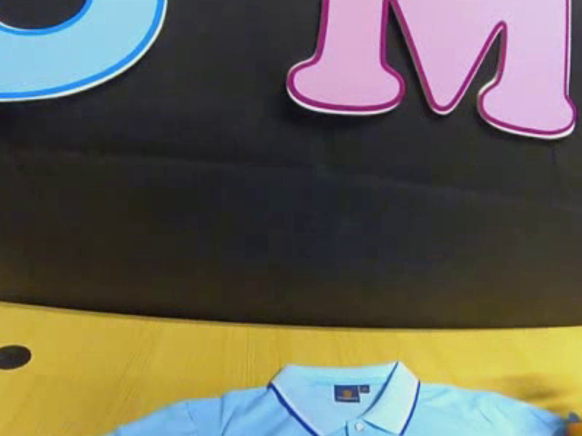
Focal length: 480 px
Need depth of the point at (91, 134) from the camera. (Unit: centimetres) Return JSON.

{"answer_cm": 41.9}

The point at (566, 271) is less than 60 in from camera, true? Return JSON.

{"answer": true}

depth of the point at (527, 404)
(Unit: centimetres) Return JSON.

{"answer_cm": 46.7}

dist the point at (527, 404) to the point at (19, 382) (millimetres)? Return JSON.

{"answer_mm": 579}

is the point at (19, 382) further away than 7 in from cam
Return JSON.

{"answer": true}

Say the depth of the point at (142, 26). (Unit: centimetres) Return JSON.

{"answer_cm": 37.6}

